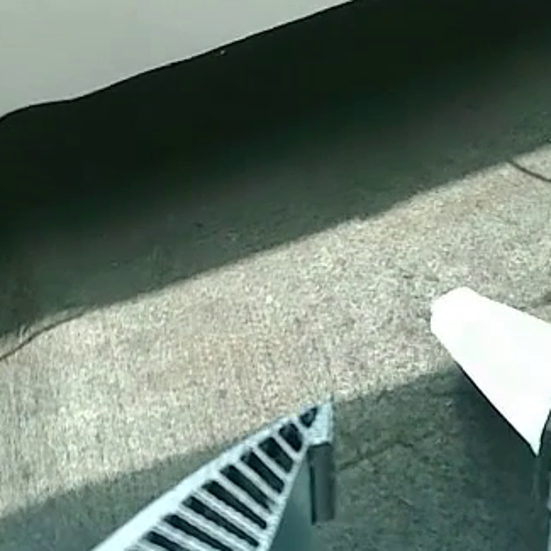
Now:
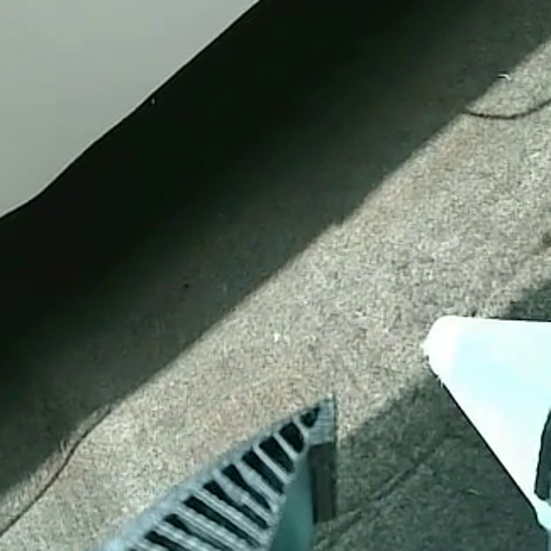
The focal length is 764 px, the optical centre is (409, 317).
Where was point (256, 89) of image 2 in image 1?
[327, 74]
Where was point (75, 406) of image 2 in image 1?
[50, 298]
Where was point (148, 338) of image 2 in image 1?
[143, 260]
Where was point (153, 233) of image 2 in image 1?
[183, 167]
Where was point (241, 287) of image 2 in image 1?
[250, 244]
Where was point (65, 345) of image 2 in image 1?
[59, 239]
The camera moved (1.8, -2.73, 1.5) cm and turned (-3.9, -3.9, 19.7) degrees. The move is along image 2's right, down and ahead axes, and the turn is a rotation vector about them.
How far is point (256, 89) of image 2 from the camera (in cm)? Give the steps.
Match in image 1: (327, 74)
Lens distortion: small
Corrected for the turn = (327, 74) rotated by (3.9, 3.9, -19.7) degrees = (290, 53)
Parallax in y = 53 - 89 = -36 px
Pixels from centre = 53 - 317 = -264 px
Depth = (focal length * move down - pixels from centre * move ahead) / parallax = (764 * (-2.73) - (-264) * 1.5) / (-36) = (-2085.72 - (-396)) / (-36) = -1689.72 / (-36) = 46.9 cm
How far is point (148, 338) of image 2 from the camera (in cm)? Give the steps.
Match in image 1: (143, 260)
Lens distortion: small
Corrected for the turn = (143, 260) rotated by (3.9, 3.9, -19.7) degrees = (186, 293)
Parallax in y = 293 - 338 = -45 px
Pixels from centre = 293 - 317 = -24 px
Depth = (focal length * move down - pixels from centre * move ahead) / parallax = (764 * (-2.73) - (-24) * 1.5) / (-45) = (-2085.72 - (-36)) / (-45) = -2049.72 / (-45) = 45.5 cm
